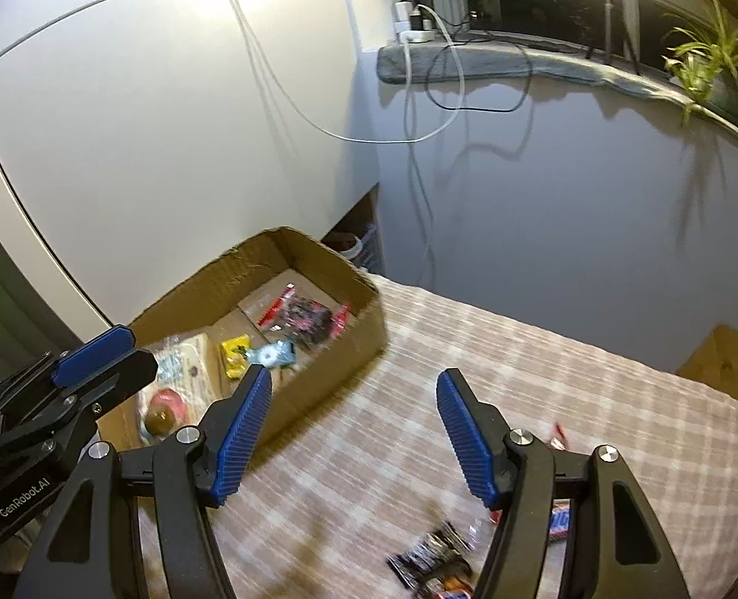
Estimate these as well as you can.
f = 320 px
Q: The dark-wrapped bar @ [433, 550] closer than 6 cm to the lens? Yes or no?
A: No
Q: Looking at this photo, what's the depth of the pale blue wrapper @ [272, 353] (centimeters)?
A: 27.2 cm
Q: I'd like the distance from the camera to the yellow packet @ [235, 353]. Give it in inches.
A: 10.9 in
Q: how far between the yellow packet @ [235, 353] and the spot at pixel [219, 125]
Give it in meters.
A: 0.295 m
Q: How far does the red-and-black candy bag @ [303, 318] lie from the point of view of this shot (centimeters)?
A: 27.0 cm
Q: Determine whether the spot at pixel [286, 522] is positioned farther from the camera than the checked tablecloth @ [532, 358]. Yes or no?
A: No
